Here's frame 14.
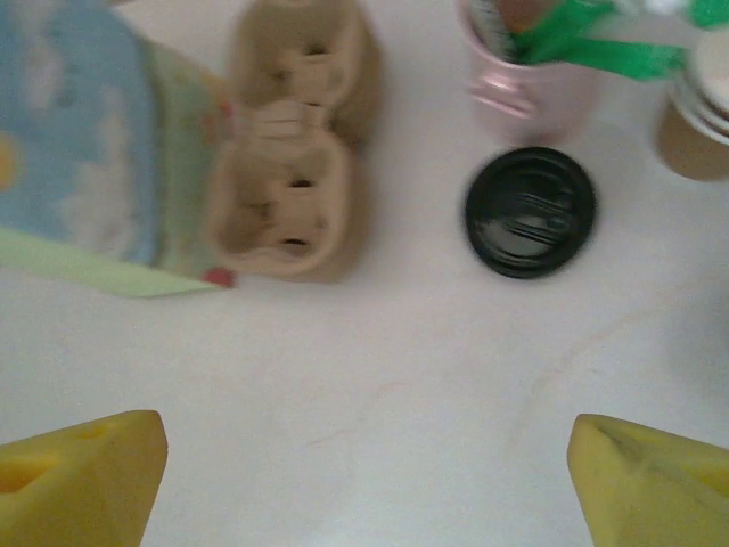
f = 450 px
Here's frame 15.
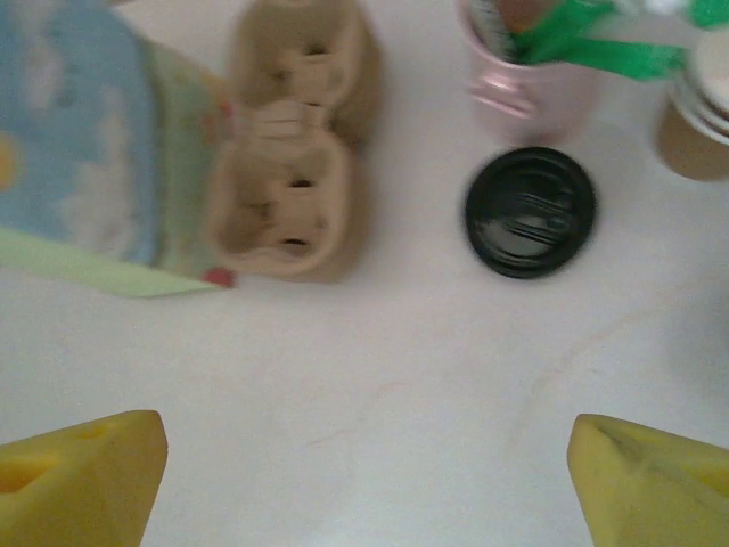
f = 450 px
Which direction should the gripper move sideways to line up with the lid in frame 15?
right
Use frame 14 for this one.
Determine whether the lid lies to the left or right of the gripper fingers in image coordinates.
right
